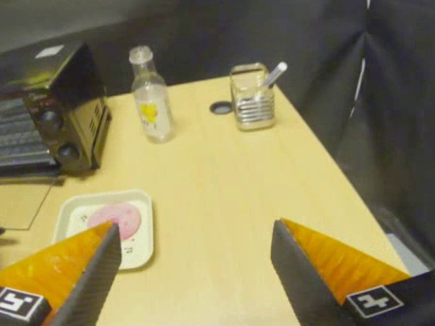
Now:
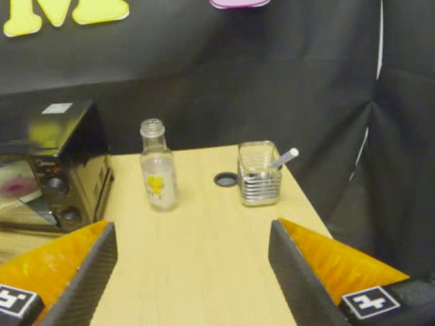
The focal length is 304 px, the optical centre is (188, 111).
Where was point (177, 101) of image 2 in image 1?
[168, 39]
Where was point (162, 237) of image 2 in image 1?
[160, 171]
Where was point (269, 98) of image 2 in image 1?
[260, 32]
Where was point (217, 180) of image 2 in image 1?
[213, 109]
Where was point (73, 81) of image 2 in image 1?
[63, 30]
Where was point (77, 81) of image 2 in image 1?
[67, 30]
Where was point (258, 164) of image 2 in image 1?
[251, 88]
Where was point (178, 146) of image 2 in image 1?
[172, 81]
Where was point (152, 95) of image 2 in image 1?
[142, 35]
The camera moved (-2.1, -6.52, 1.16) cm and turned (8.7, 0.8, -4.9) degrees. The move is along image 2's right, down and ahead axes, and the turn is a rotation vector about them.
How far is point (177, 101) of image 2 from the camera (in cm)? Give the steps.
Match in image 1: (168, 39)
Lens distortion: too large to triangulate
Depth ≈ 83.4 cm
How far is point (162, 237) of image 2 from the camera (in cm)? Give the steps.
Match in image 1: (160, 171)
Lens distortion: too large to triangulate
Depth ≈ 46.2 cm
